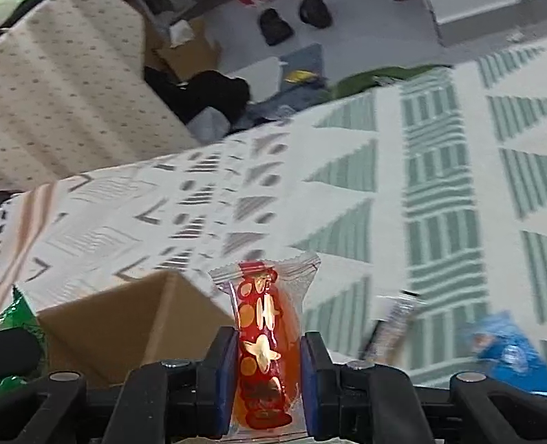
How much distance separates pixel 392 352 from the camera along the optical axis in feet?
1.016

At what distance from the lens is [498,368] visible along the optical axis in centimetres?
23.6

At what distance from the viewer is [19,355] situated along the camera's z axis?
16.0 cm

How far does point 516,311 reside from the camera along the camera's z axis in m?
0.281

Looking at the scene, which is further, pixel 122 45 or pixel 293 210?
pixel 122 45

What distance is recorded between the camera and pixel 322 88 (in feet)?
5.019

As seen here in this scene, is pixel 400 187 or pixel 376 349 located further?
pixel 400 187

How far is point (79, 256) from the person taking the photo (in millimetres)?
611

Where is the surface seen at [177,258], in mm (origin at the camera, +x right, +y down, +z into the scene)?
(-96, 37, 507)

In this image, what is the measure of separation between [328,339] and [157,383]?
0.265 metres

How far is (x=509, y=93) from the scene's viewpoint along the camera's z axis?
41.1 centimetres

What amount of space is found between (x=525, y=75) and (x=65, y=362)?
469 millimetres

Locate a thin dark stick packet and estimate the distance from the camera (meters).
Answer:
(387, 325), 0.313 meters

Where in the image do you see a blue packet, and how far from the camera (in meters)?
(511, 359), 0.234 meters

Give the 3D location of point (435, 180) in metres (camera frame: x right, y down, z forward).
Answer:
(0.128, -0.033, 0.390)

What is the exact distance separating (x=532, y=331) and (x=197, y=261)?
310 mm

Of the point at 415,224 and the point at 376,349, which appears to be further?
the point at 415,224

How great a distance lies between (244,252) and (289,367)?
32.4 cm

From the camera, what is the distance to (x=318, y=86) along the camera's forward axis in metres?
1.545
